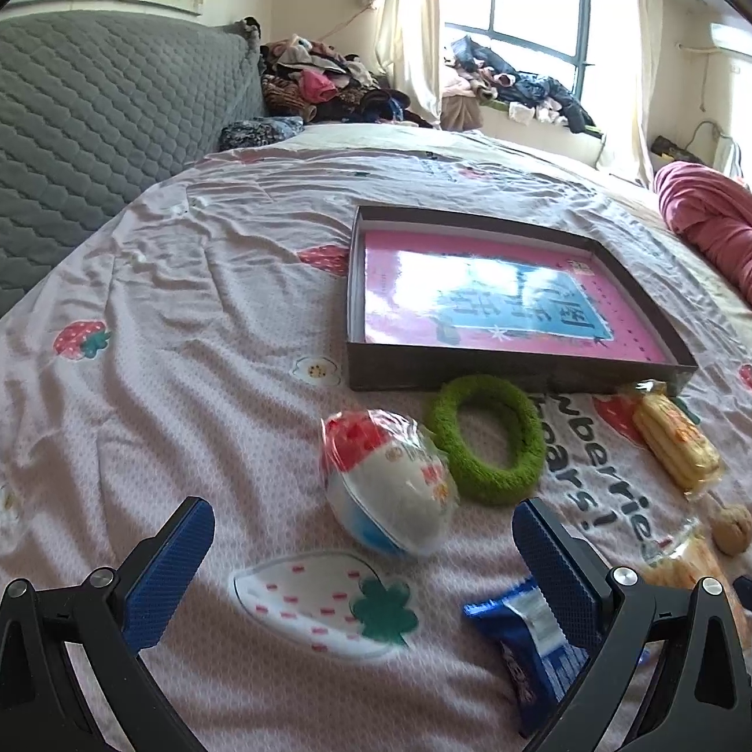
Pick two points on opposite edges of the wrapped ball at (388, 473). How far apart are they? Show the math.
True size ≈ 5.9 cm
Opposite edges: (383, 554), (392, 412)
Size in the image = √((392 − 383)² + (554 − 412)²) = 142 px
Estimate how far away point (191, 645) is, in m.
0.111
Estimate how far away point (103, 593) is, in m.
0.054
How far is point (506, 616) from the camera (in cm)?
11.7
